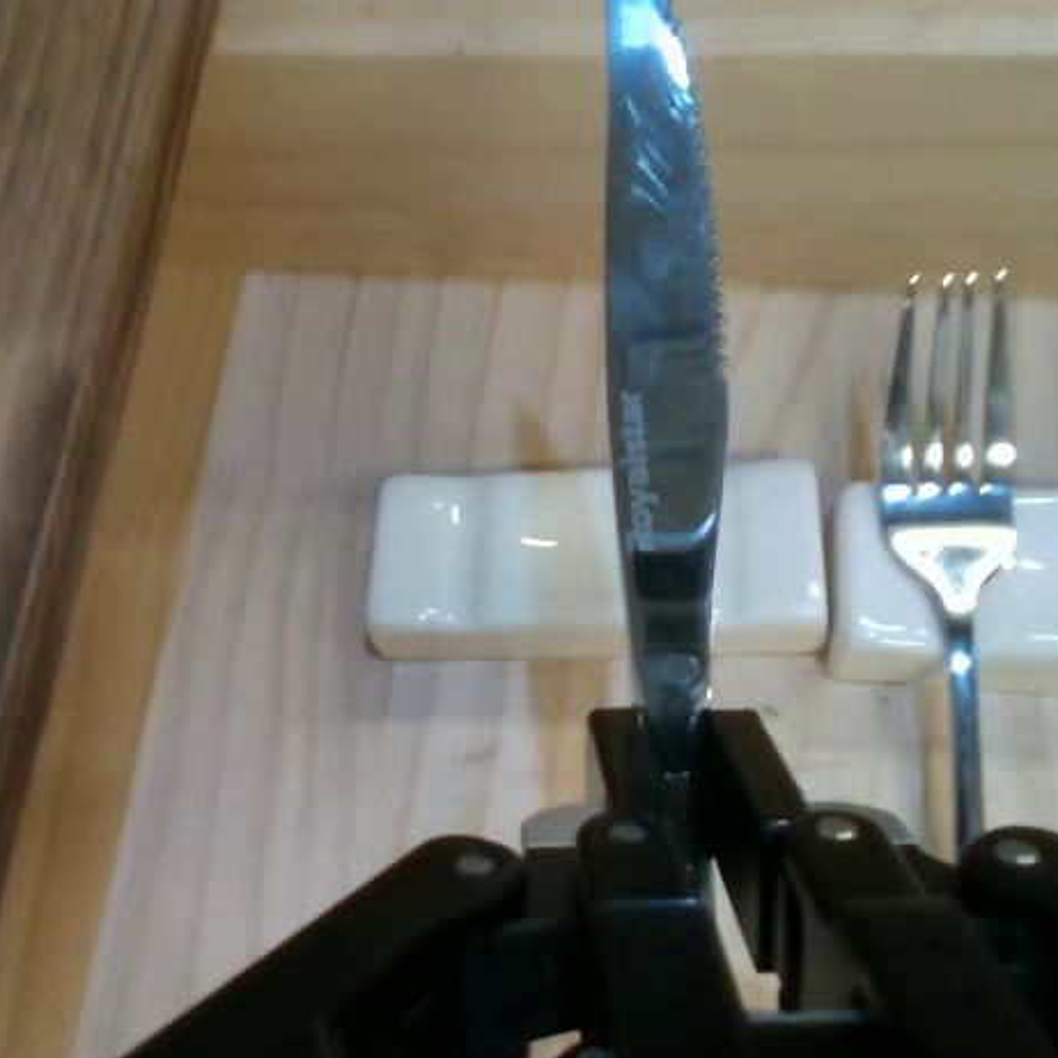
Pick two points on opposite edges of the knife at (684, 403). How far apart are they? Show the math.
True size ~ 1.3 cm
Edges: (609, 403), (726, 403)
Apparent size = 726 - 609 = 117 px
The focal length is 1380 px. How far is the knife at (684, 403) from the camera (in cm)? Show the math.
Depth = focal length * true size / apparent size = 1380 * 1.3 / 117 = 15.3 cm
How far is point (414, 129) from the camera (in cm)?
31.8
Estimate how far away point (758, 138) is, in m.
0.30
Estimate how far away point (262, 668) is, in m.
0.35
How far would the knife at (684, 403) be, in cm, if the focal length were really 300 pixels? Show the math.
Depth = focal length * true size / apparent size = 300 * 1.3 / 117 = 3.3 cm
